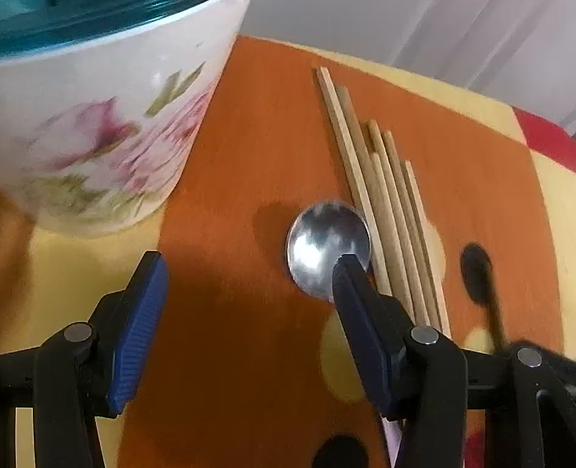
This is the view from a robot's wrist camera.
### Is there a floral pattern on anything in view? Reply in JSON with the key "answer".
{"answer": "yes"}

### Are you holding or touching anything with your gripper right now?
No, nothing appears to be held between the gripper fingers.

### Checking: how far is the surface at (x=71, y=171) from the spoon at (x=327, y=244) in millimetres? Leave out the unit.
104

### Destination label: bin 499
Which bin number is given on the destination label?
The destination label gives bin 499.

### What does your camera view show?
Two dark gripper fingers are above an orange and yellow surface with a shiny rounded piece, several thin light-coloured sticks and a glossy white container decorated with flowers.

